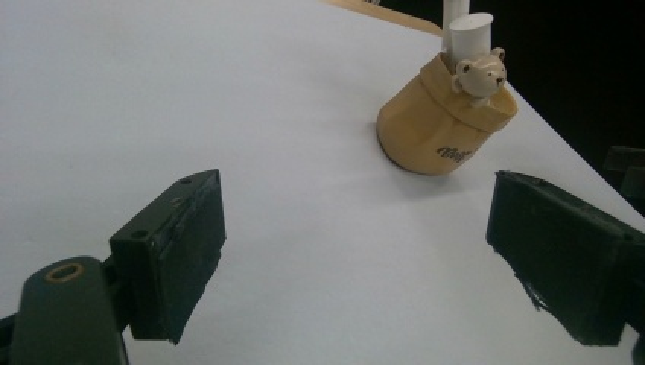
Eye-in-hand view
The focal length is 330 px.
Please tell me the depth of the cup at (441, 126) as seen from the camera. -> 23.8 cm
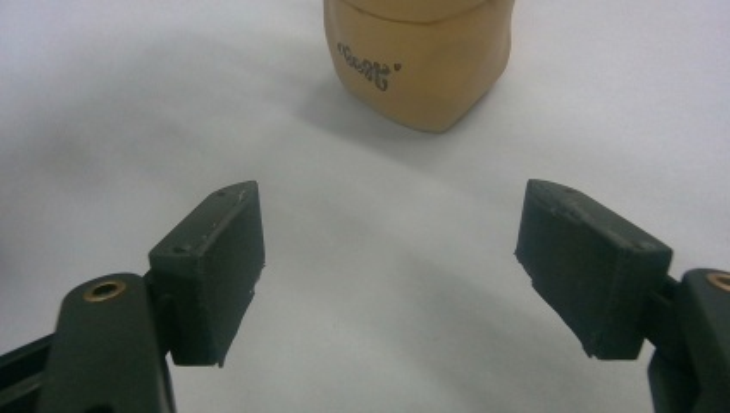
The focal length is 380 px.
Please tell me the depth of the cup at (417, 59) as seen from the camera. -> 13.8 cm
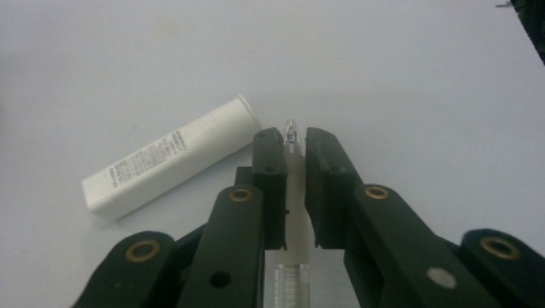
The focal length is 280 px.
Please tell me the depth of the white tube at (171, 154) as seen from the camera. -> 13.2 cm
